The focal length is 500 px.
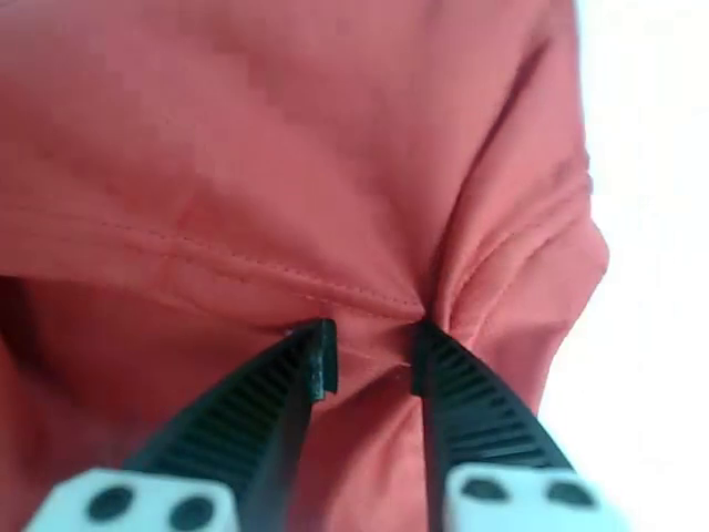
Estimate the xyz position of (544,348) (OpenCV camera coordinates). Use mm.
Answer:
(49, 22, 127)

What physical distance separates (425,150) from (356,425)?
74mm

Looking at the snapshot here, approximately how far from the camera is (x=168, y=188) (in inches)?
4.59

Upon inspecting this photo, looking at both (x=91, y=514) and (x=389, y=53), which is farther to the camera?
(x=389, y=53)

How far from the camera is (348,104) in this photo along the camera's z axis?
0.364 ft

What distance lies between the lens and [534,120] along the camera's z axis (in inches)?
4.34

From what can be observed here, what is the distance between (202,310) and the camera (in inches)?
5.08

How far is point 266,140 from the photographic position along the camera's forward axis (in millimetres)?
113

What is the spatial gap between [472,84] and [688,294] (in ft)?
0.24

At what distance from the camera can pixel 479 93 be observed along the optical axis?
0.355 ft

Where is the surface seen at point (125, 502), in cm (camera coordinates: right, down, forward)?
(-3.3, 3.6, 7.4)

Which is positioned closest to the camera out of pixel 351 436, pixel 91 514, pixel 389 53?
pixel 91 514

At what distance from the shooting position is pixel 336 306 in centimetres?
12.7

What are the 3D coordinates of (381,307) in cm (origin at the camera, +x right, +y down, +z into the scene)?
(0.8, 1.2, 12.6)

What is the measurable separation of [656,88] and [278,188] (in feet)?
0.28

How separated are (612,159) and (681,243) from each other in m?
0.03

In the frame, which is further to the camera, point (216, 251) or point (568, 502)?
point (216, 251)

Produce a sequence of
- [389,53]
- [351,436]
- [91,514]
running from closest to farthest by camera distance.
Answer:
[91,514] < [389,53] < [351,436]

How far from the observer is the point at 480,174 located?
0.11 meters

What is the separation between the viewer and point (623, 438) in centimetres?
13.6

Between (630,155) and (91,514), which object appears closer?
(91,514)

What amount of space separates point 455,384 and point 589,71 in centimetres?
7.3

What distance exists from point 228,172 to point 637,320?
0.11 meters
